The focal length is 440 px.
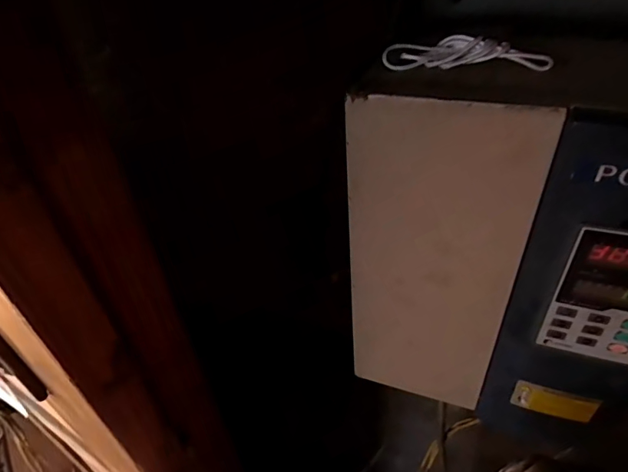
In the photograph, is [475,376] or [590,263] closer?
[590,263]

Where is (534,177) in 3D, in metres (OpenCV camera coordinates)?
(0.151, -0.040, 0.298)

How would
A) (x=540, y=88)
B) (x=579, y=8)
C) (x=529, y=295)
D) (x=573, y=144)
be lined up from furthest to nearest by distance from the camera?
(x=579, y=8), (x=529, y=295), (x=540, y=88), (x=573, y=144)

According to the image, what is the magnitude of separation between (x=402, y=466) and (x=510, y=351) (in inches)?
33.87

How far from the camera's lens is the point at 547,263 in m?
0.325

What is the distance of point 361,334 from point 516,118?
0.286 meters

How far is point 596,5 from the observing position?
417 millimetres

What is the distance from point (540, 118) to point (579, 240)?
9.0cm

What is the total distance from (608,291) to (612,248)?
1.61 inches

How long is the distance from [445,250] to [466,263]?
0.066 ft

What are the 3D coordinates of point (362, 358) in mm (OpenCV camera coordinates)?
(57, 143, 509)

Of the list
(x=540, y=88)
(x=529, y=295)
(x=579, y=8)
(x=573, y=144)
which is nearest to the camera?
(x=573, y=144)

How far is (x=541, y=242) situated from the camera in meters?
0.321

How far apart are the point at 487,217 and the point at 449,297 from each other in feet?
0.329

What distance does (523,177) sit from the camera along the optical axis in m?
0.298

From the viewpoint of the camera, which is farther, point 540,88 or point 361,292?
point 361,292

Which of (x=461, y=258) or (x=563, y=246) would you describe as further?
(x=461, y=258)

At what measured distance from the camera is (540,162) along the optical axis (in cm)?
29.1

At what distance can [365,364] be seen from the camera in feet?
1.687

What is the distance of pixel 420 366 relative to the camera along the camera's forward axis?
0.483m

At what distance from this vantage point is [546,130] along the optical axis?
0.906 ft

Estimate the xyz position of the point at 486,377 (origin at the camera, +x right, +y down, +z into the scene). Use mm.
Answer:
(178, 146, 450)

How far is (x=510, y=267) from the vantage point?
34.8 cm
